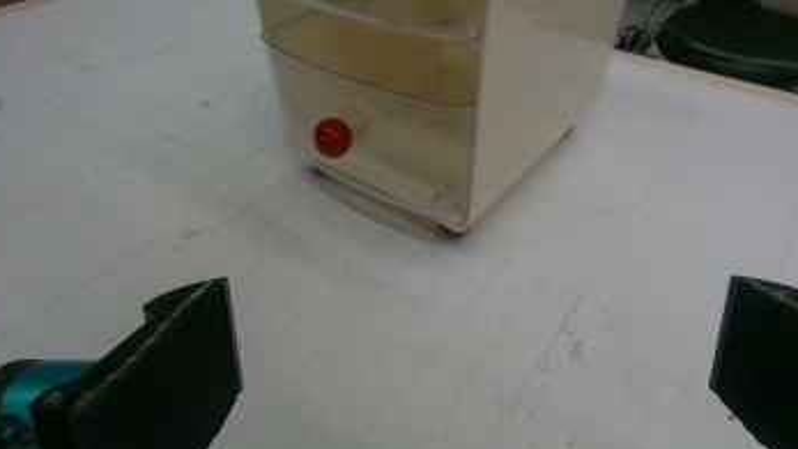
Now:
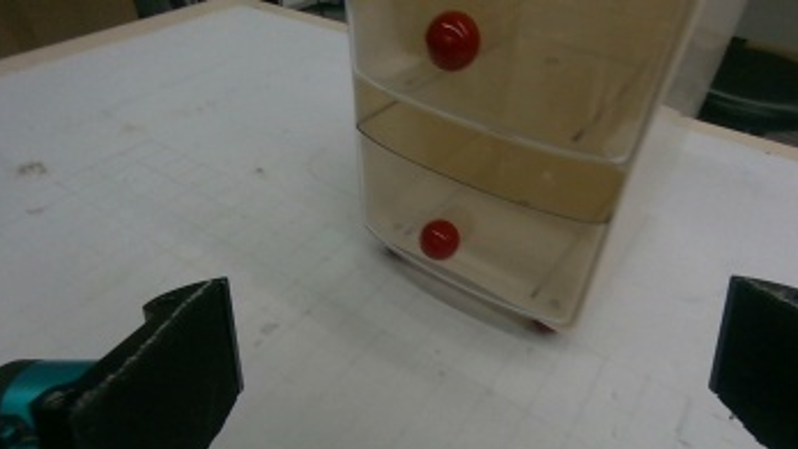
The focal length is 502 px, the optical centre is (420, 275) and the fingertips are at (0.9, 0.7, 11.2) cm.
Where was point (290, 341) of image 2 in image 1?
[207, 246]
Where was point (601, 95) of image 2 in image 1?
out of view
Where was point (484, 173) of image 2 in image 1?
[381, 73]
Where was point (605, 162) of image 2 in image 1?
[464, 41]
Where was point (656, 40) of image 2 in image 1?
out of view
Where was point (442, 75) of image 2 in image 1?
out of view
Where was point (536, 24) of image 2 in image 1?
out of view
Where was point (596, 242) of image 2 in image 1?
[469, 126]
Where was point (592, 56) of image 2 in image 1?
out of view
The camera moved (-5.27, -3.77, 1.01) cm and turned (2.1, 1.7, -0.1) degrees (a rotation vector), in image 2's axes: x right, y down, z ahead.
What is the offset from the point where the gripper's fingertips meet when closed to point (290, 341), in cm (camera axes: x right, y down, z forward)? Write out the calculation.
Same point in image 1: (207, 246)
Lens distortion: small
Corrected for the turn = (207, 246) rotated by (-2.1, -1.7, 0.1) degrees = (190, 264)
Shift in x = 190 - 290 = -100 px
Pixels from centre = 190 - 420 = -230 px
Depth = (focal length · move right - pixels from centre · move ahead) / shift = (502 · (-5.27) - (-230) · 1.01) / (-100) = (-2645.54 - (-232.3)) / (-100) = -2413.24 / (-100) = 24.1 cm
Right of the camera = (x - centre x) · depth / focal length = (290 - 420) · 24.1 / 502 = -6.2 cm
Down from the camera = (y - centre y) · depth / focal length = (341 - 275) · 24.1 / 502 = 3.2 cm
Offset = (right, down, depth) - fingertips = (-6.2, 3.2, 24.1) - (0.9, 0.7, 11.2) = (-7.1, 2.5, 12.9) cm
Between the fingers? no
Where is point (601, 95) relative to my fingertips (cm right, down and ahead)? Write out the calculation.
Same point in image 1: out of view, so can't triangulate
Estimated depth ≈ 15.8 cm
Right of the camera = (x - centre x) · depth / focal length = (601 - 420) · 15.8 / 502 = 5.7 cm
Down from the camera = (y - centre y) · depth / focal length = (95 - 275) · 15.8 / 502 = -5.7 cm
Offset = (right, down, depth) - fingertips = (5.7, -5.7, 15.8) - (0.9, 0.7, 11.2) = (4.8, -6.4, 4.6) cm
Between the fingers? no
